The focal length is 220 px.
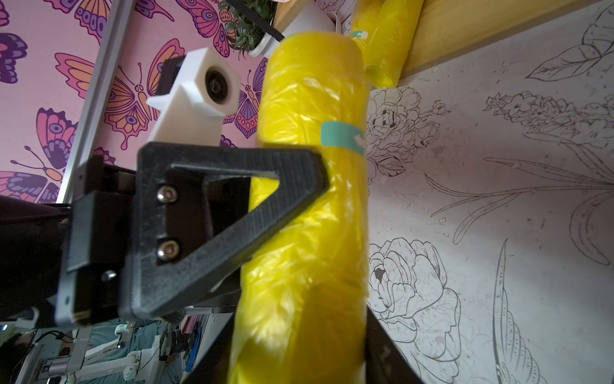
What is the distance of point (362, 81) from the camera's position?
0.300 ft

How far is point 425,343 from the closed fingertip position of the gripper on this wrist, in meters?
0.195

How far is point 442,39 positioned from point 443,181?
16.5cm

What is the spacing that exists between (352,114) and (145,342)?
56.08 inches

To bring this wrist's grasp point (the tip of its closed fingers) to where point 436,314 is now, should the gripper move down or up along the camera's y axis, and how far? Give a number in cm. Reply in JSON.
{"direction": "down", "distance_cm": 6.6}

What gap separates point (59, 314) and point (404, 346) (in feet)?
0.894

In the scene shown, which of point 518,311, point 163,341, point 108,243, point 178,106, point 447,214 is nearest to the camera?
point 108,243

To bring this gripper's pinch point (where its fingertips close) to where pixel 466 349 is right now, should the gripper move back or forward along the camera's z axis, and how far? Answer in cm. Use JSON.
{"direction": "forward", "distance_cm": 9.4}

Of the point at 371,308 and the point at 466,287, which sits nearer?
the point at 466,287

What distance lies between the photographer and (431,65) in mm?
275

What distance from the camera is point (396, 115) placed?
11.99 inches

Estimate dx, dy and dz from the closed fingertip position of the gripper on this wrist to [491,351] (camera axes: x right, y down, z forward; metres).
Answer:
(0.156, 0.075, 0.082)

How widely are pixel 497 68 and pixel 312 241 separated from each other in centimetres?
27.9

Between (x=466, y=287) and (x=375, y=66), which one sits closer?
(x=466, y=287)

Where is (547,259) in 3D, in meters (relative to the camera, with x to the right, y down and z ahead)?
(0.189, 0.051, 0.165)

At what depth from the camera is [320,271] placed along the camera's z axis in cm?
6.9

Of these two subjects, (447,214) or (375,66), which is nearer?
(447,214)

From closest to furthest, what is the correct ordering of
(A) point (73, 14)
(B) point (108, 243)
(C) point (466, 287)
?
(B) point (108, 243), (C) point (466, 287), (A) point (73, 14)

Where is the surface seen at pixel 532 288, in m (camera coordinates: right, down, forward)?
(0.180, 0.073, 0.168)

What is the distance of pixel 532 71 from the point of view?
19.8 centimetres

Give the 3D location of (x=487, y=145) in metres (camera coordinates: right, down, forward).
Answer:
(0.183, -0.040, 0.212)

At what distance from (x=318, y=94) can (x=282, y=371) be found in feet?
0.286

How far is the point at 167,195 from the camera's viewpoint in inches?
3.44

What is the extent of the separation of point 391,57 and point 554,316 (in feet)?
0.895

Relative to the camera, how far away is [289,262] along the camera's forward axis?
0.072m

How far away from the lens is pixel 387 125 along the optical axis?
0.312 metres

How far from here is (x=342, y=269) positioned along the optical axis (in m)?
0.070
